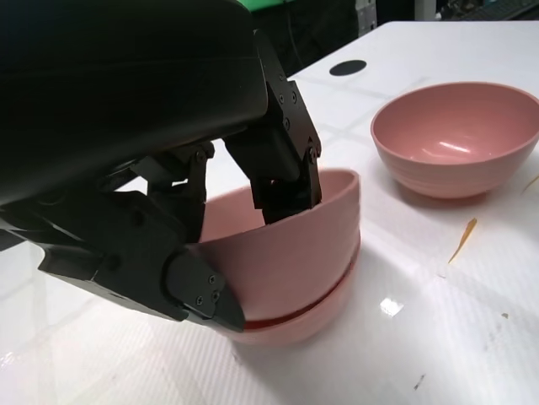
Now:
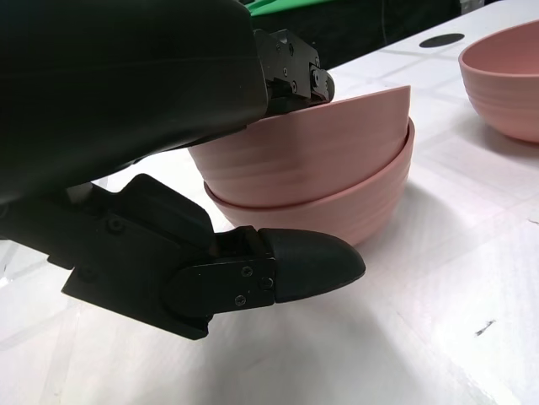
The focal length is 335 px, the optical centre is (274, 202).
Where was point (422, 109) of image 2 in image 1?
[342, 152]
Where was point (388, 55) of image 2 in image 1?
[304, 83]
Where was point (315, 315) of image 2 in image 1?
[292, 389]
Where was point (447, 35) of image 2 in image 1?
[352, 61]
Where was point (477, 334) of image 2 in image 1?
[414, 388]
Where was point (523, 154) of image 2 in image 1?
[427, 206]
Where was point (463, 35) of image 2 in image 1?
[365, 63]
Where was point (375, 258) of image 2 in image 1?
[330, 324]
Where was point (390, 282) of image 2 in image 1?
[346, 347]
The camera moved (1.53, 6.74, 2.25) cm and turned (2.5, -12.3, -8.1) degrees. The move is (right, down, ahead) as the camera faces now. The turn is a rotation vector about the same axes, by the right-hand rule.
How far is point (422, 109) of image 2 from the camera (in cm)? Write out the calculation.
Same point in image 1: (342, 152)
Lens distortion: small
Corrected for the turn = (342, 152) rotated by (-2.5, 12.3, 8.1) degrees = (427, 180)
Disparity in y = 180 - 109 = 71 px
Pixels from centre = 180 - 202 = -22 px
Depth = (focal length * move down - pixels from centre * move ahead) / disparity = (335 * 6.74 - (-22) * 2.25) / 71 = (2257.9 - (-49.5)) / 71 = 2307.4 / 71 = 32.5 cm
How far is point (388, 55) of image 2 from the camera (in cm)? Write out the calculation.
Same point in image 1: (304, 83)
Lens distortion: small
Corrected for the turn = (304, 83) rotated by (-2.5, 12.3, 8.1) degrees = (394, 105)
Disparity in y = 105 - 55 = 50 px
Pixels from centre = 105 - 202 = -97 px
Depth = (focal length * move down - pixels from centre * move ahead) / disparity = (335 * 6.74 - (-97) * 2.25) / 50 = (2257.9 - (-218.25)) / 50 = 2476.15 / 50 = 49.5 cm
